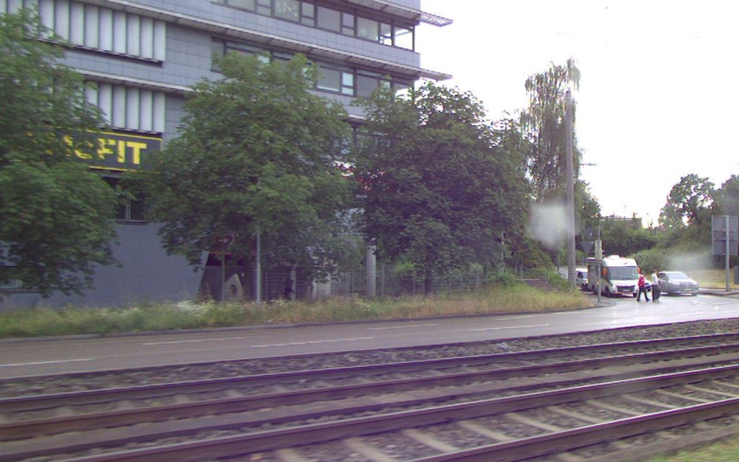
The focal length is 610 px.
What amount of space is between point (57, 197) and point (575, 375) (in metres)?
15.9

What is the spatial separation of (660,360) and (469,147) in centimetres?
1816

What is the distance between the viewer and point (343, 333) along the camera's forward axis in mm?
14435

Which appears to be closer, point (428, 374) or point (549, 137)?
point (428, 374)

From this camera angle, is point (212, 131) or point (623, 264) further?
point (623, 264)

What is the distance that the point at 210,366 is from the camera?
925 centimetres

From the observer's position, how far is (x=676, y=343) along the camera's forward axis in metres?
11.0

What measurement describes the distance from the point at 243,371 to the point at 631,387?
5334 mm

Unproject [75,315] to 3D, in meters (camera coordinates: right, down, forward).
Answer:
(-8.02, 2.26, 17.89)

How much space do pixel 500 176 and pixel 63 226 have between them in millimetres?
17707

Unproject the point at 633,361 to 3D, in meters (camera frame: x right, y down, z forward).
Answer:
(4.05, 1.92, 8.95)

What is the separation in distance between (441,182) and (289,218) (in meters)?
8.17

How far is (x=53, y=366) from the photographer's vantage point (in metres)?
9.85

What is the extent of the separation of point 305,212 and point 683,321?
42.4 feet

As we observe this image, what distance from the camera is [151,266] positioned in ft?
111

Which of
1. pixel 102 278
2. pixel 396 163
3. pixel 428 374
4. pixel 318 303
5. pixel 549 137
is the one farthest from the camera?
pixel 549 137

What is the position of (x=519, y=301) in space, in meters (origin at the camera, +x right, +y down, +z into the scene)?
(6.57, 2.96, 26.19)

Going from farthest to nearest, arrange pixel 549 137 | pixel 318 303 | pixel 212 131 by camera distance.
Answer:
pixel 549 137 > pixel 212 131 > pixel 318 303

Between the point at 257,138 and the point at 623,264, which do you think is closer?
the point at 257,138

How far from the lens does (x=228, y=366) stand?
9330mm

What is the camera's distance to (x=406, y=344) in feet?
35.4

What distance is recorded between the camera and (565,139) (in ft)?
134

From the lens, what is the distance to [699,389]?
755 cm
